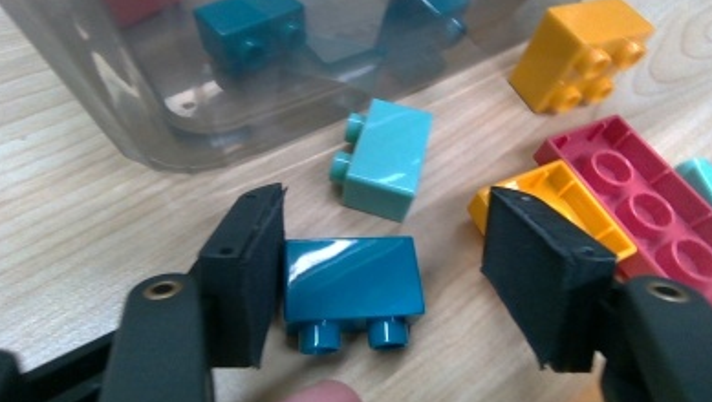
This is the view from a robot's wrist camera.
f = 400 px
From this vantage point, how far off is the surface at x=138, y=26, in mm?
Approximately 69 mm.
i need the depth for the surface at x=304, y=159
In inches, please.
The camera is 5.0 in from the surface at x=304, y=159.
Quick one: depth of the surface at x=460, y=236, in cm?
Somewhere near 11.8 cm.
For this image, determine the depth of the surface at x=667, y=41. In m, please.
0.182 m.
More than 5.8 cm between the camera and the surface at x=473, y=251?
yes
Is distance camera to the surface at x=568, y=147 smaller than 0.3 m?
yes
